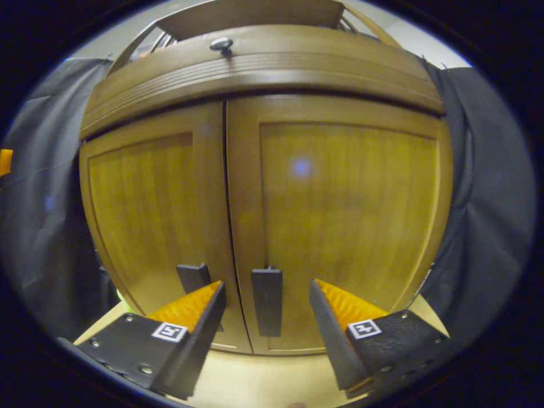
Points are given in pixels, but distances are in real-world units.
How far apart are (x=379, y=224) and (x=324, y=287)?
94mm

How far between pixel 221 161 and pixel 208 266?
130 millimetres

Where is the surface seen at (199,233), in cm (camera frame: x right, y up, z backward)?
(-7.5, -3.4, -17.5)

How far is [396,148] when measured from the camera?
0.14 m

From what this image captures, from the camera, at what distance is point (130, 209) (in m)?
0.17

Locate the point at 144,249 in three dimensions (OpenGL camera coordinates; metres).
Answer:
(-0.166, -0.066, -0.189)

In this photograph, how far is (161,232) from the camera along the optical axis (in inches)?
7.08

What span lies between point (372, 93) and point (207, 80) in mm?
161

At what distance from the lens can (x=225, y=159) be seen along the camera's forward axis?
0.16m

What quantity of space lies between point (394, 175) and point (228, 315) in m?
0.29

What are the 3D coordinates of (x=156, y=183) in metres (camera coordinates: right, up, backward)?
(-0.123, 0.025, -0.165)

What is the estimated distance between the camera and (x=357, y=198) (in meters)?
0.16

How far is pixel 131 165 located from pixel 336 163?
0.22 m

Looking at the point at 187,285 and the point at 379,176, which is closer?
the point at 379,176

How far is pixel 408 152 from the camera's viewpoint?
14.0 centimetres

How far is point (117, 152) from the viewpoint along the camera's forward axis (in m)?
0.16

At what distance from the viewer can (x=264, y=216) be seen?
16.6 centimetres

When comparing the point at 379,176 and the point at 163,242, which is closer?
the point at 379,176

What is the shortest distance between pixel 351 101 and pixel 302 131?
0.06 meters

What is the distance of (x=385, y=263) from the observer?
175 mm
